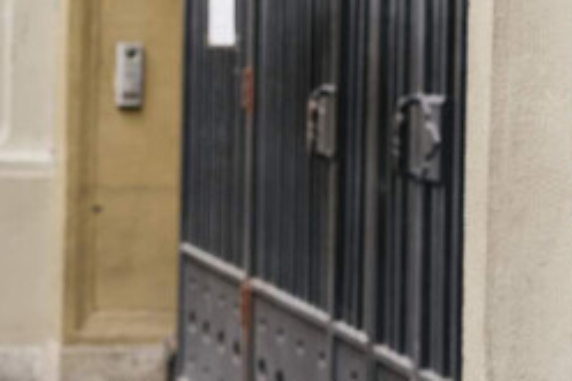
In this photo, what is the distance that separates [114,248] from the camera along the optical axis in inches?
345

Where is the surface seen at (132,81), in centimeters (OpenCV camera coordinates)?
(-77, -54, 870)

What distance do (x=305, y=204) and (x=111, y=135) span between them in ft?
7.25

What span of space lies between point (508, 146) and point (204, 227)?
13.4 ft

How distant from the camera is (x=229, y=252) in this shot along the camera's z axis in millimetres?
7859

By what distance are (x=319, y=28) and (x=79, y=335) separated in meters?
2.73

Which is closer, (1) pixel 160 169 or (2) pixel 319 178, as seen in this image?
(2) pixel 319 178

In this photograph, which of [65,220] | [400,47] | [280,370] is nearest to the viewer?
[400,47]

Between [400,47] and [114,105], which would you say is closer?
[400,47]

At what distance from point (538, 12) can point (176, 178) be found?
4.75 meters

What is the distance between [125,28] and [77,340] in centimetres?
156

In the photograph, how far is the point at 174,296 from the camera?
879cm

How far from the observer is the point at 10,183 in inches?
353

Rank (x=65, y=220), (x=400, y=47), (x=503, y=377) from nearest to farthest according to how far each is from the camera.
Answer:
(x=503, y=377)
(x=400, y=47)
(x=65, y=220)

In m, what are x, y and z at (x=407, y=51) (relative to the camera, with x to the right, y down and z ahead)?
(0.39, -0.45, 5.65)

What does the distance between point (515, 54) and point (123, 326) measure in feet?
15.8

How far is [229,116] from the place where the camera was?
7791mm

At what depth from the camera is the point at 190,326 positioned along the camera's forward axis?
8422 millimetres

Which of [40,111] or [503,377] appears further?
[40,111]

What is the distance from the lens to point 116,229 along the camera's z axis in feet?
28.7

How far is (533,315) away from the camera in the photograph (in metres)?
4.28

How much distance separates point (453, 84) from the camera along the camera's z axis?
17.3ft

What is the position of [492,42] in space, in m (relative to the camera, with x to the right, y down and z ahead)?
(0.50, -0.36, 4.20)
